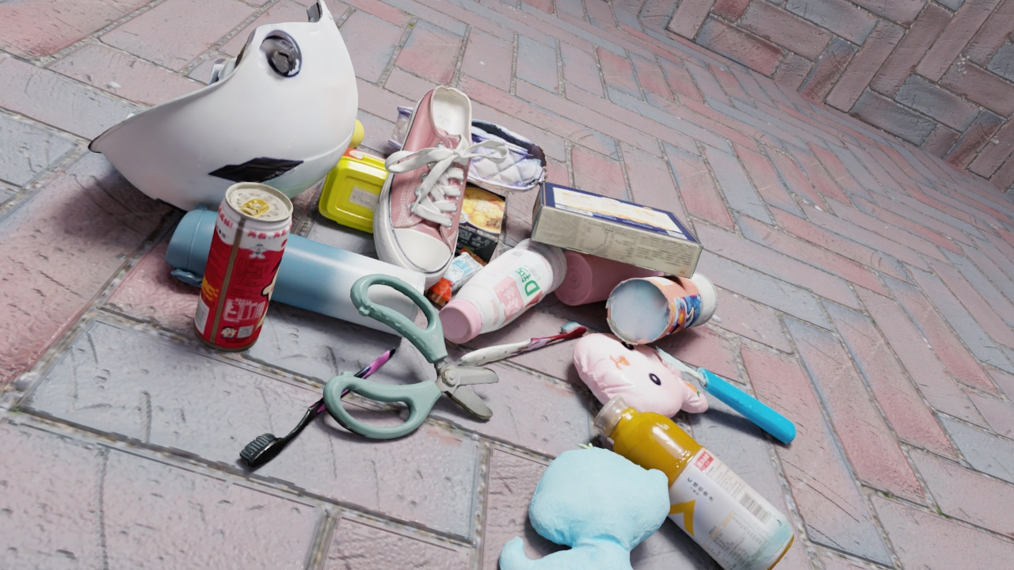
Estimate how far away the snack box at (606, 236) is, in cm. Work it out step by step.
Opposite edges: (533, 208), (701, 251)
True size parallel to the image plane ≈ 20.5 cm
Apparent size = sqrt((701 - 533)^2 + (251 - 208)^2) = 173 px
Focal length ≈ 730 px
Distance from the camera = focal length * true size / apparent size = 730 * 20.5 / 173 = 86.5 cm
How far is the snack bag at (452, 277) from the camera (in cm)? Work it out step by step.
Opposite edges: (475, 254), (430, 300)
True size parallel to the image plane ≈ 7.0 cm
Apparent size = sqrt((475 - 430)^2 + (300 - 254)^2) = 64 px
Distance from the camera = focal length * true size / apparent size = 730 * 7.0 / 64 = 79.8 cm
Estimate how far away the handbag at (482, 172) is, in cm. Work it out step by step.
Opposite edges: (396, 120), (545, 177)
True size parallel to the image plane ≈ 20.4 cm
Apparent size = sqrt((545 - 396)^2 + (177 - 120)^2) = 160 px
Distance from the camera = focal length * true size / apparent size = 730 * 20.4 / 160 = 93.1 cm
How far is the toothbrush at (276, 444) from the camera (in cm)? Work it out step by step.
Opposite edges: (239, 455), (396, 350)
True size parallel to the image plane ≈ 15.3 cm
Apparent size = sqrt((396 - 239)^2 + (455 - 350)^2) = 189 px
Distance from the camera = focal length * true size / apparent size = 730 * 15.3 / 189 = 59.1 cm
